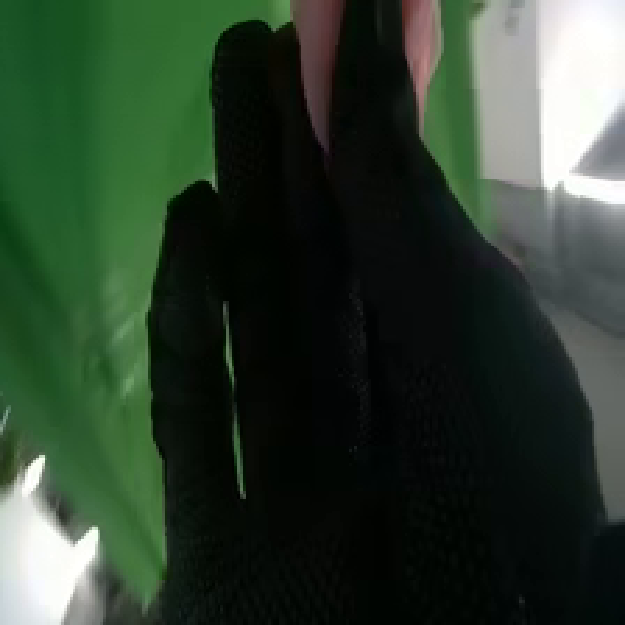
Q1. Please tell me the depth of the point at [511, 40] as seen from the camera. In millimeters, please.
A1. 2663 millimeters

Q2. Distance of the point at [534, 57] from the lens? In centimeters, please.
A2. 259.5 centimeters

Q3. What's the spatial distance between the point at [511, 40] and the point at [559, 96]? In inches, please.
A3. 19.4 inches

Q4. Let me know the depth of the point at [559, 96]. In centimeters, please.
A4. 268.1 centimeters

